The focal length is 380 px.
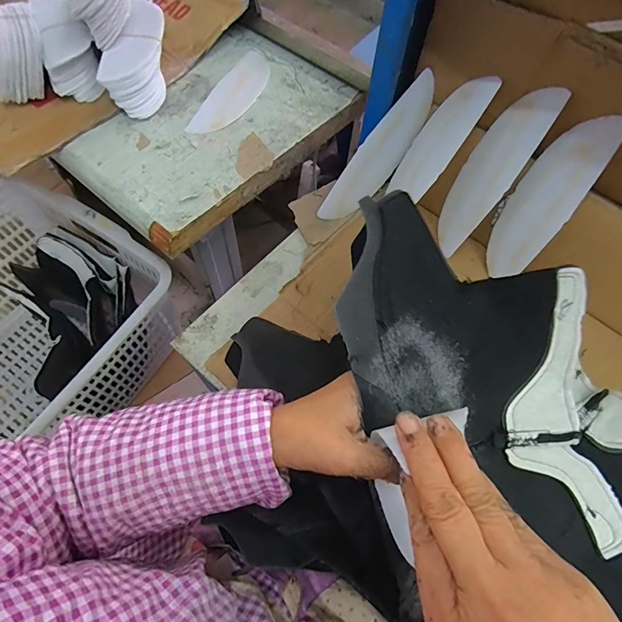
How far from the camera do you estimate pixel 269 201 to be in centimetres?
132.0

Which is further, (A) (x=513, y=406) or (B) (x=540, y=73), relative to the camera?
(B) (x=540, y=73)

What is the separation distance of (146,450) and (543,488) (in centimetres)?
31.4

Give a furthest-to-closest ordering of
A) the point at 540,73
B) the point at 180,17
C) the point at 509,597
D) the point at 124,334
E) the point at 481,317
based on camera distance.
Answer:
the point at 180,17 → the point at 124,334 → the point at 540,73 → the point at 481,317 → the point at 509,597

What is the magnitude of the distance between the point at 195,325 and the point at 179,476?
0.857ft

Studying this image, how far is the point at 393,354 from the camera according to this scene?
25.9 centimetres

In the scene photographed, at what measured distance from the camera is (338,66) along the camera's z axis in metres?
0.640

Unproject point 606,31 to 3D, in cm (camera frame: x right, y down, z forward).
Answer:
(27.3, -25.8, 35.5)

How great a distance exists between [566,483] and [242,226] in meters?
1.215

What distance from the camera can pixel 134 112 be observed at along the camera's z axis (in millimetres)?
569

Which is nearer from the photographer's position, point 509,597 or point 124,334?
point 509,597

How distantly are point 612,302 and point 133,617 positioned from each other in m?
0.601

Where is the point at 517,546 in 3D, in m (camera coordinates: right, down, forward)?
(0.092, 0.104, 0.171)

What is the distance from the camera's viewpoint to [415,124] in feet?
1.681

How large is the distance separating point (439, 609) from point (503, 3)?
515 mm

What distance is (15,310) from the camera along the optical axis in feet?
2.732

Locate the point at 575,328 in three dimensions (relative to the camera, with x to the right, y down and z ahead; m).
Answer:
(0.212, 0.014, 0.308)

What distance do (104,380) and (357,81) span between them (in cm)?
64.5

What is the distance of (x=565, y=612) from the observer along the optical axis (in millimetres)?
151

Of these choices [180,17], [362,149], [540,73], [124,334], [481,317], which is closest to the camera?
[481,317]

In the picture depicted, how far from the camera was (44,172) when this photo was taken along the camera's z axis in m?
1.054

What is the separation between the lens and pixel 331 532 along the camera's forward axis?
0.342 metres

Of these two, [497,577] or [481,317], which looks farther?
[481,317]
